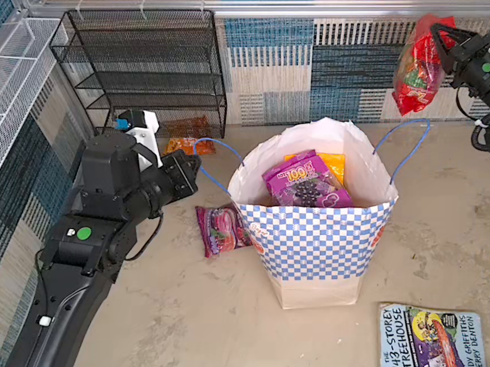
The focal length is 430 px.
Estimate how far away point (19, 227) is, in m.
0.928
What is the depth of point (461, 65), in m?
0.678
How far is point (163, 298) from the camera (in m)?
0.917
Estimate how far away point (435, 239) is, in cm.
100.9
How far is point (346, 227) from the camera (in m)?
0.731
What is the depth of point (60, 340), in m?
0.423
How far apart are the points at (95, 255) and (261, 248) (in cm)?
36.8
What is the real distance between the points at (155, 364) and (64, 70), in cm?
75.3
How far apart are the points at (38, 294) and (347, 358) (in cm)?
59.8
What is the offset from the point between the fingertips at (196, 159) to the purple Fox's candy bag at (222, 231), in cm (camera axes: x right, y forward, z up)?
0.7, 26.6, -15.9
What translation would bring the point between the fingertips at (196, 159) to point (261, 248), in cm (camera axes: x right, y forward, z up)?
10.5, 7.3, -16.2
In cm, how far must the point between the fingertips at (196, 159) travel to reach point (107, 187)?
22.7
